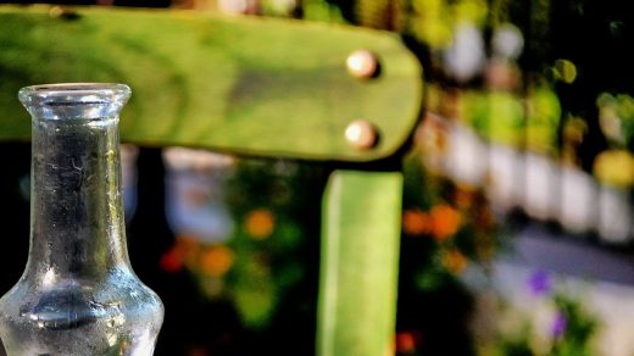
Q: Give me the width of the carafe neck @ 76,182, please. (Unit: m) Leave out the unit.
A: 0.029
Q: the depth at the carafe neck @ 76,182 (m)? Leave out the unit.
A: 0.630
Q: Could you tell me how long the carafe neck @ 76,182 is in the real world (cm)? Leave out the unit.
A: 6.3
